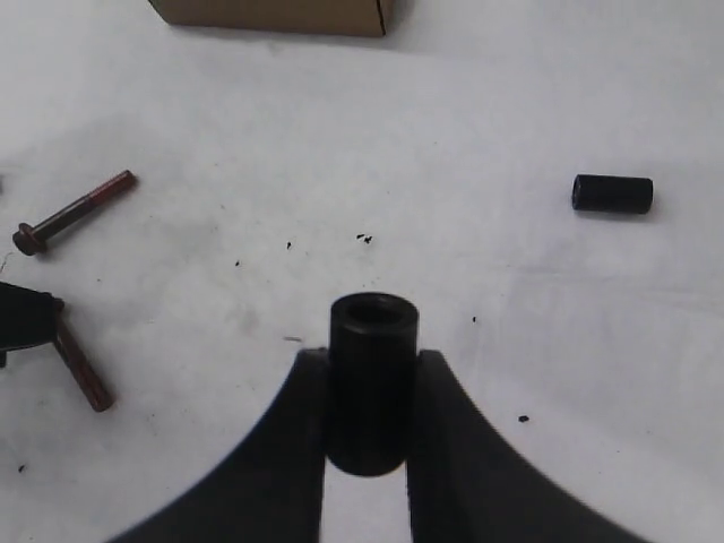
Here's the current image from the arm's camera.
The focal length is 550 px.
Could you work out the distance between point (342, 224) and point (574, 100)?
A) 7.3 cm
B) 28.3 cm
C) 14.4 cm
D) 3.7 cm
C)
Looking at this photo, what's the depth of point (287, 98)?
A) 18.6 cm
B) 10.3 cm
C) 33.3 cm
C)
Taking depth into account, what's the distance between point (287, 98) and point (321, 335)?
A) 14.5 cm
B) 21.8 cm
A)
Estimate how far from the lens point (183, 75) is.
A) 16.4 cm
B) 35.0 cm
B)
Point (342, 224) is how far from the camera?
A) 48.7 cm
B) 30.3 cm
B)
